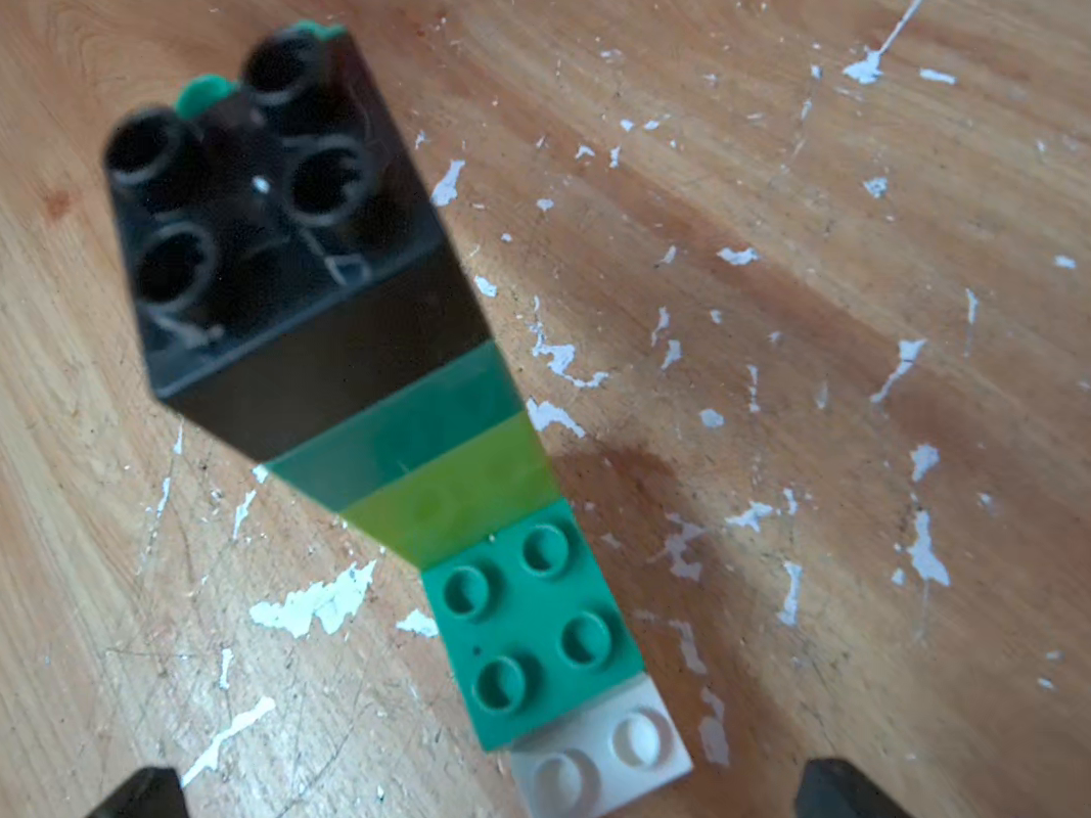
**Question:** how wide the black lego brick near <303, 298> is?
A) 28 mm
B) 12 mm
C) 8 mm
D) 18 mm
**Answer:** A) 28 mm

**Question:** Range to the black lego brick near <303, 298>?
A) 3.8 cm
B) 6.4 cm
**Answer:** B) 6.4 cm

